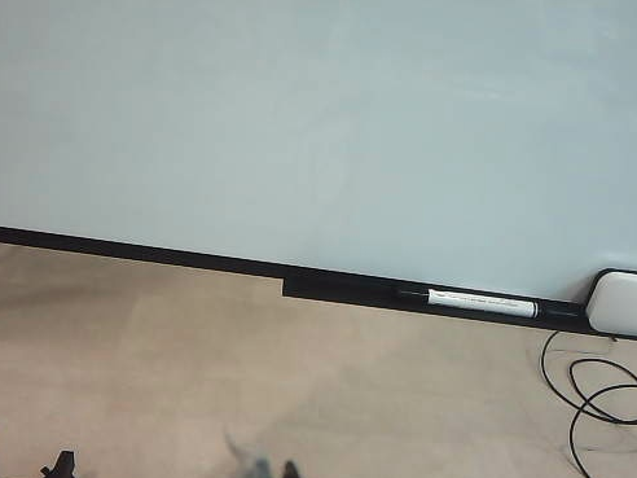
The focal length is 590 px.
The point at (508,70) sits 47.4 cm from the camera.
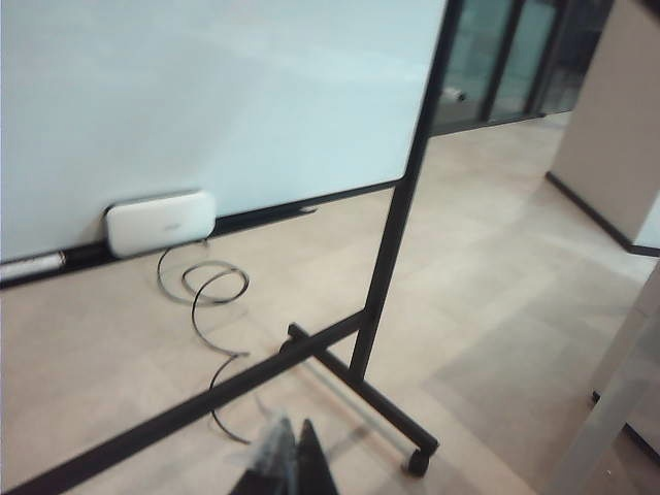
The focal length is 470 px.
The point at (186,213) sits 57.3 cm from the camera.
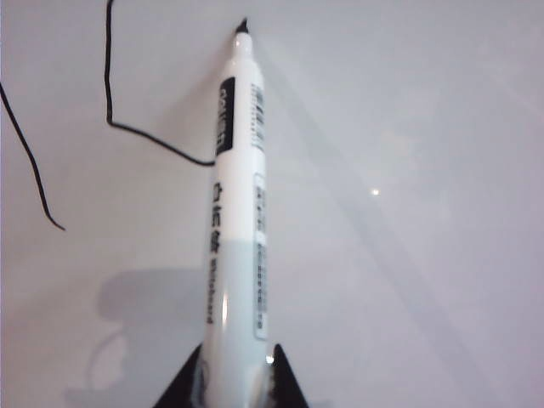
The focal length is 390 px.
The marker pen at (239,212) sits 9.6 cm from the camera.
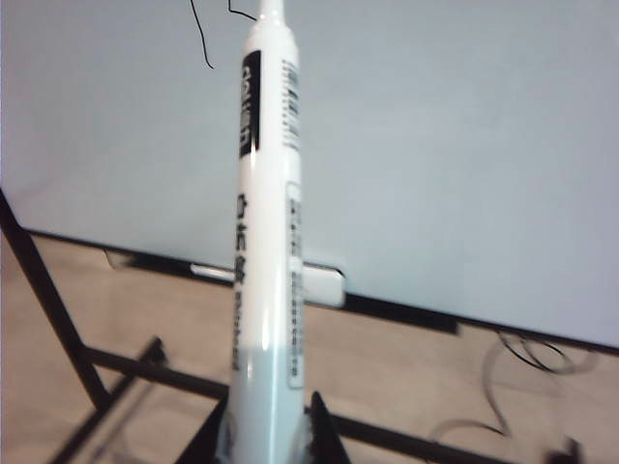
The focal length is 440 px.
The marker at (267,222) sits 9.6 cm from the camera.
